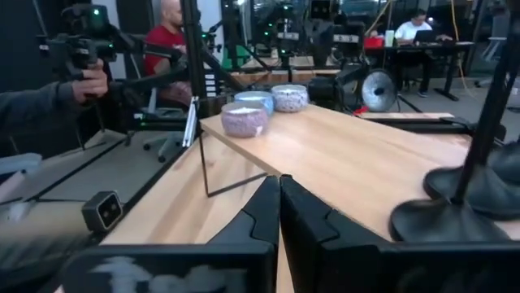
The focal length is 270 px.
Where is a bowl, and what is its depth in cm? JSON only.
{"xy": [244, 117], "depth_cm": 33.2}
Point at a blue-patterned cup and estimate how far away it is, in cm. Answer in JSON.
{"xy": [262, 97], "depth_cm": 40.7}
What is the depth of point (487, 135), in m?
0.154
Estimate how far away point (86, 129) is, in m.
2.935
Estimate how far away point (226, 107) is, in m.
0.360
